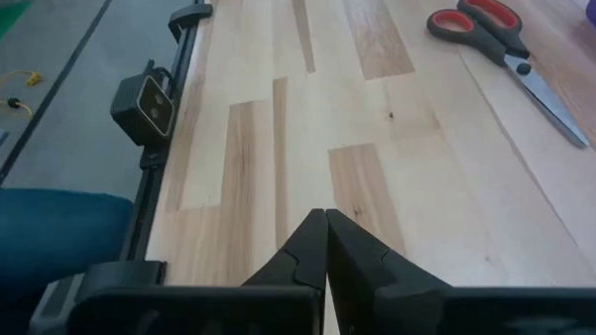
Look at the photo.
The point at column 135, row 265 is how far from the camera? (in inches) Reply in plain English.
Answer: The distance between the lens and the point at column 135, row 265 is 8.6 in.
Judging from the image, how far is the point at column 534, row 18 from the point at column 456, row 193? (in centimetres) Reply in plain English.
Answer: The vector from the point at column 534, row 18 to the point at column 456, row 193 has a length of 21.9 cm.
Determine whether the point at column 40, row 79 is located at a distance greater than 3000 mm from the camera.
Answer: No.
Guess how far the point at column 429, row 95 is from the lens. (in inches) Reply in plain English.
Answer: The camera sees the point at column 429, row 95 at a depth of 10.8 in.
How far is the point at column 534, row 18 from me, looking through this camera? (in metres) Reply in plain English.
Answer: The camera sees the point at column 534, row 18 at a depth of 0.307 m.
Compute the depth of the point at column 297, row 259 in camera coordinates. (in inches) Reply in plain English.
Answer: The range from the camera to the point at column 297, row 259 is 2.7 in.
